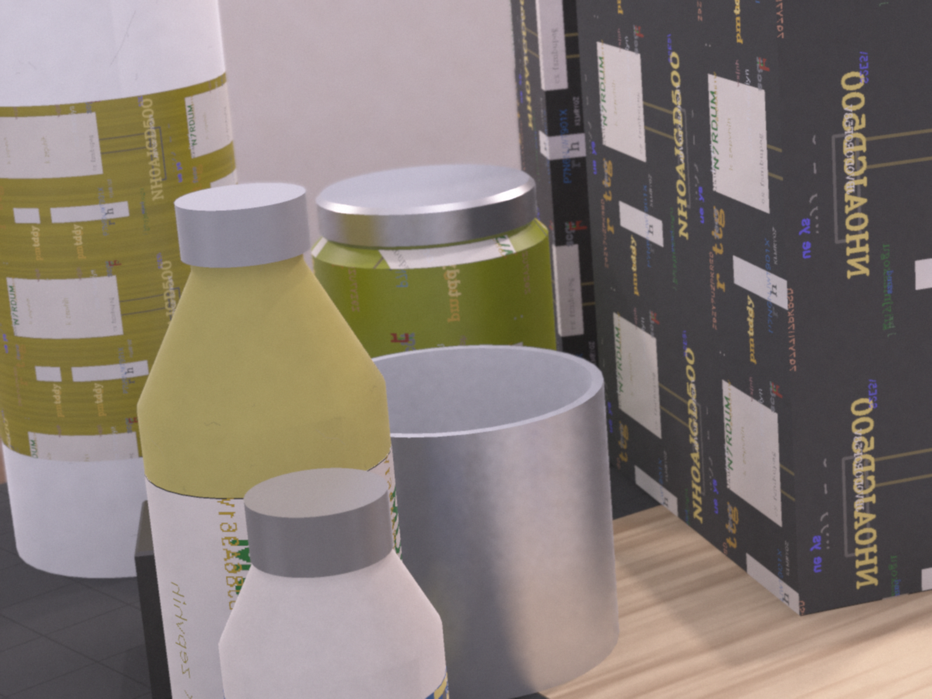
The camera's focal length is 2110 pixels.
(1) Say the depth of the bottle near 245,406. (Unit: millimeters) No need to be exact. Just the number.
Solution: 468
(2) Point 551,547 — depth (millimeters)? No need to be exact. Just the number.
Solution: 569
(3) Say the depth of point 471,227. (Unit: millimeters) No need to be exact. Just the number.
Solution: 720
